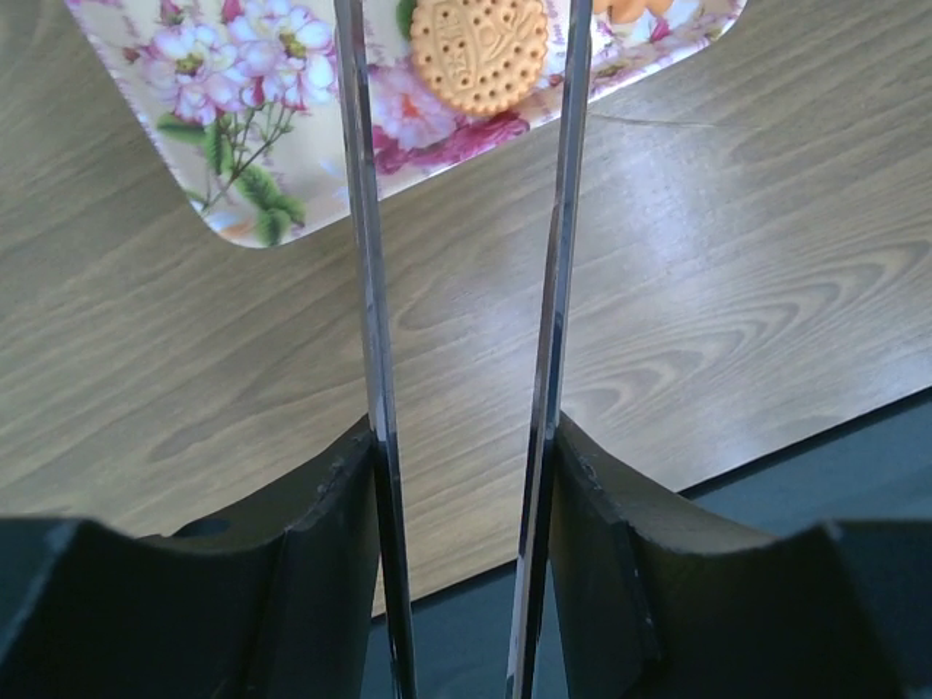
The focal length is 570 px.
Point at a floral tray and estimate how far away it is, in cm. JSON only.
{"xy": [227, 80], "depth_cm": 20.4}
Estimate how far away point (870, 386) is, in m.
0.274
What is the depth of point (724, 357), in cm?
26.2
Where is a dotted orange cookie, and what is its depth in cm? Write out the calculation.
Position in the image: (481, 50)
Edge pixels: (414, 57), (543, 57)
Apparent size = 543 - 414 = 129 px
Actual size ~ 4.5 cm
Distance from the camera = focal length * actual size / apparent size = 570 * 4.5 / 129 = 19.9 cm
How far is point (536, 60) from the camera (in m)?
0.198
